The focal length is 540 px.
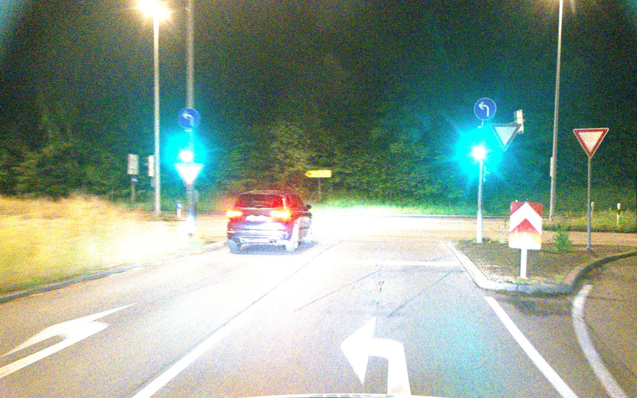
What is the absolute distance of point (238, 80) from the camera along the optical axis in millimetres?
46596

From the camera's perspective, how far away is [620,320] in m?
6.82

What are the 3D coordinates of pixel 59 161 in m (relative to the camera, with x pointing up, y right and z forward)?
(2.91, -23.31, 47.35)

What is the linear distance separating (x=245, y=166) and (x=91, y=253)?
36476 mm

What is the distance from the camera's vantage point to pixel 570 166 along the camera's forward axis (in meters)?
41.8

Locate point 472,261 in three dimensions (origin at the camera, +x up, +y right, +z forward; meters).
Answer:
(-1.35, 3.20, 11.50)

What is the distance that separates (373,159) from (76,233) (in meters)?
32.2

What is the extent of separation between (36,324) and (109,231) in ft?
12.8

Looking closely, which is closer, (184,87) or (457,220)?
(457,220)

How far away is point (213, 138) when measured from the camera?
147 feet

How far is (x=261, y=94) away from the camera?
152 feet

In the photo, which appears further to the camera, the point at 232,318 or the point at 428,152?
the point at 428,152

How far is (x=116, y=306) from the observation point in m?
7.11

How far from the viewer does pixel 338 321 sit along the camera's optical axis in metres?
6.61

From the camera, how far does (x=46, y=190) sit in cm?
4637

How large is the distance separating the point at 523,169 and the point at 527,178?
91 centimetres

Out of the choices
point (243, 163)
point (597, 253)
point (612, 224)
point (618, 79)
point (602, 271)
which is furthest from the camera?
point (618, 79)

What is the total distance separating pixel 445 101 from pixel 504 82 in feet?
16.3

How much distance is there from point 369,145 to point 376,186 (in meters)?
3.45

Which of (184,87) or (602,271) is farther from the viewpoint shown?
(184,87)

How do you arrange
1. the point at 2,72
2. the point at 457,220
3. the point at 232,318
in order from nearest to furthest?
the point at 232,318, the point at 457,220, the point at 2,72

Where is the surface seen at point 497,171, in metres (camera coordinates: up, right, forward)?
(1.77, 13.26, 40.91)

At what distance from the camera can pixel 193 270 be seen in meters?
10.4
